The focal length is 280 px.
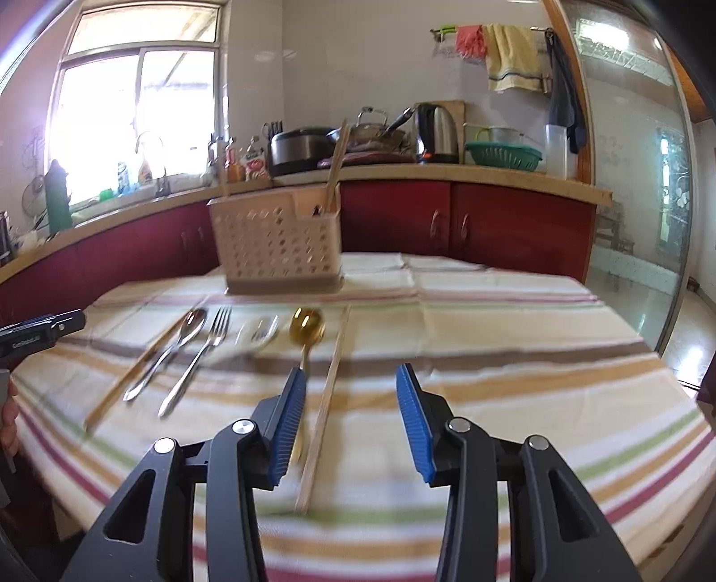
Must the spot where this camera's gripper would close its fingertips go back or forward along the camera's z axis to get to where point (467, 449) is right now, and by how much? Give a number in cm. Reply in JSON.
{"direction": "back", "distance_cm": 6.5}

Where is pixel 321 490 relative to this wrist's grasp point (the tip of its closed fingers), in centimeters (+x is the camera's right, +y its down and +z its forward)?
(-1.7, 6.8, 0.1)

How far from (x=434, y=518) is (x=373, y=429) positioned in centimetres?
7.6

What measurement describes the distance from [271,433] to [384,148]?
1081 mm

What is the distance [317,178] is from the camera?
0.85 meters

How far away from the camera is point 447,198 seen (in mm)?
623

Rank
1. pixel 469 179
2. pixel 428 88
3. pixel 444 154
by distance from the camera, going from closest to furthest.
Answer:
1. pixel 469 179
2. pixel 444 154
3. pixel 428 88

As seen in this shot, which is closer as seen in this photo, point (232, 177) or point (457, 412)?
point (457, 412)

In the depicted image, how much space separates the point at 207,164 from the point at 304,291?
1.29m

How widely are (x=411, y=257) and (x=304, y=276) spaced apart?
27.8cm

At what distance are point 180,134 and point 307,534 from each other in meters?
1.76

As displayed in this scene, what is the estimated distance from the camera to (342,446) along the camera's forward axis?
0.16 m

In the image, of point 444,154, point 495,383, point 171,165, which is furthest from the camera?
point 171,165

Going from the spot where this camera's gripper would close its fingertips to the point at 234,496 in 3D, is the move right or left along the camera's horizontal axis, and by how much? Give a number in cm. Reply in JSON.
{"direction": "left", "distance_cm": 2.8}

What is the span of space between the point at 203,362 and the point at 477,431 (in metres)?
0.25

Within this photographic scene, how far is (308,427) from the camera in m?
0.17

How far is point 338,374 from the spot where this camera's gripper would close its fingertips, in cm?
9.7

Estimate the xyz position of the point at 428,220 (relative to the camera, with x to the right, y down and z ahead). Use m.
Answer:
(0.210, -0.227, 0.680)

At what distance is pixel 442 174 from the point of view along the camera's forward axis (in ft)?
1.96

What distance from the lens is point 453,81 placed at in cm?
85.2

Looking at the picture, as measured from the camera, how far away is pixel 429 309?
315 millimetres

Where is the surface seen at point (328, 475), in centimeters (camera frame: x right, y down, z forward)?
(-1.3, 10.0, 14.0)

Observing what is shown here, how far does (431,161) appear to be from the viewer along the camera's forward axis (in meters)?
0.74

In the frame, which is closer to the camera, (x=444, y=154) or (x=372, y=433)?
(x=372, y=433)

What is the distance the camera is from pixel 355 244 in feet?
2.84

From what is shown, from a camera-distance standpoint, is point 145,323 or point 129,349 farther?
point 145,323

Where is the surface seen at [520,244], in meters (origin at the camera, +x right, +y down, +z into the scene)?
(0.420, -0.154, 0.565)
